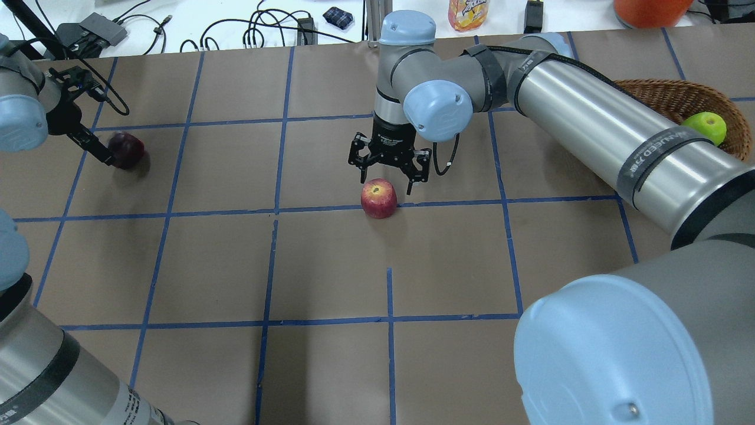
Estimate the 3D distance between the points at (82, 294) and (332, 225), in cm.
52.6
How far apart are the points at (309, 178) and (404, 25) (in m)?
0.46
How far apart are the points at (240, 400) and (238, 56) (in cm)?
83.7
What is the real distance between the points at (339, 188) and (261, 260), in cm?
22.5
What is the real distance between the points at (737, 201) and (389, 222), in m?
0.63
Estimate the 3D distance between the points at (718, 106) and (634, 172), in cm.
75.1
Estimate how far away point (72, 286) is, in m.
0.85
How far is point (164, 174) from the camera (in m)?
0.95
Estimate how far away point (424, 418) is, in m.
0.71
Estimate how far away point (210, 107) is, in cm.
103.0
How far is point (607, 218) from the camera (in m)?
0.84
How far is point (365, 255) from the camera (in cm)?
84.0
